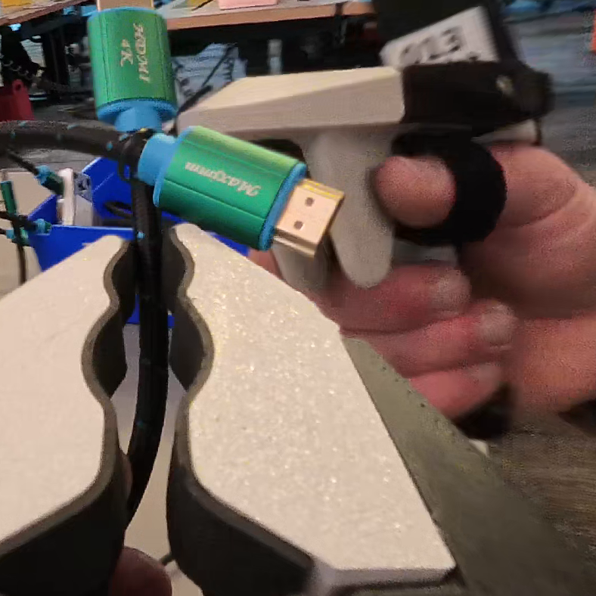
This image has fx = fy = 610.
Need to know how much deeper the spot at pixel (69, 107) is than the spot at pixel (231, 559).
Approximately 395.2 centimeters.
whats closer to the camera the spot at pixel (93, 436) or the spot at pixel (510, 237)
The spot at pixel (93, 436).
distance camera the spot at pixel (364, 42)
Approximately 241.3 centimeters.
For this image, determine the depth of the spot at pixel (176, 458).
Approximately 7.4 centimeters.
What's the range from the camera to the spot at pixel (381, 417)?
Approximately 8.6 centimeters.
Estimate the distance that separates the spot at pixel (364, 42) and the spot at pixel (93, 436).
Approximately 255.1 centimeters.
